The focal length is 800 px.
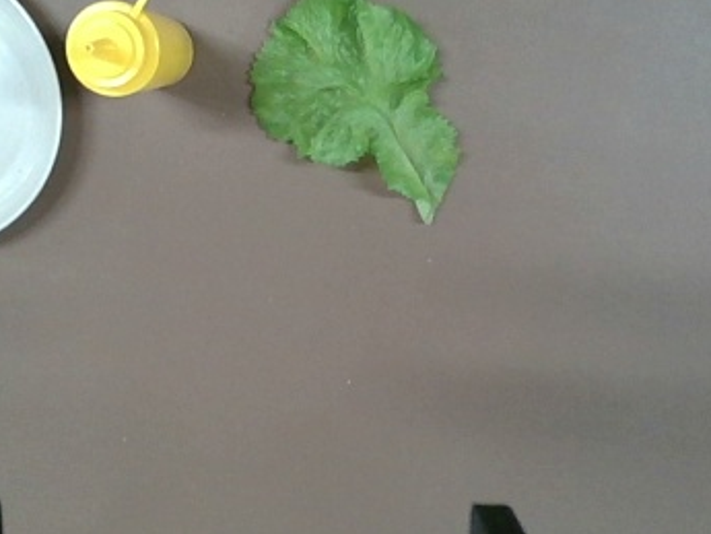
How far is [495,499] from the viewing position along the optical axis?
614mm

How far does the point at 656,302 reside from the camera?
58.0cm

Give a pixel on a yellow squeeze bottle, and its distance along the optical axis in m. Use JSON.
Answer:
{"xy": [128, 50], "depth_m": 0.377}

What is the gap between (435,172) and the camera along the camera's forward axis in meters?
0.540

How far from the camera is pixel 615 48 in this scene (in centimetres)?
53.5

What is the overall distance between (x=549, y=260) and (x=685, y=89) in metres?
0.145

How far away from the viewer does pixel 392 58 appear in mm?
511

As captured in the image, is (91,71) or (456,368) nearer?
(91,71)

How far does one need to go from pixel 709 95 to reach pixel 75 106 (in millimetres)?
428

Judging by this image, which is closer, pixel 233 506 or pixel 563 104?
pixel 563 104

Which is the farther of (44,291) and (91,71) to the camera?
(44,291)

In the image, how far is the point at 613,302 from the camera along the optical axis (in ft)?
1.899

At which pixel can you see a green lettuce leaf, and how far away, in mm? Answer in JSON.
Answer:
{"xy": [353, 97], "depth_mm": 520}

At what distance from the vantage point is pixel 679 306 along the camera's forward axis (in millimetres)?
581

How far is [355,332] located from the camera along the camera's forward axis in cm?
57.6

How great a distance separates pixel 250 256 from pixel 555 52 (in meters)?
0.248

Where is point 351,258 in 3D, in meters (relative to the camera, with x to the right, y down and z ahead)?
(-0.004, -0.006, 0.563)

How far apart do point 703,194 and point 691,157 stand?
0.091 feet

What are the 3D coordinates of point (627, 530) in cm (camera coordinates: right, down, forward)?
(20.4, 19.8, 62.4)
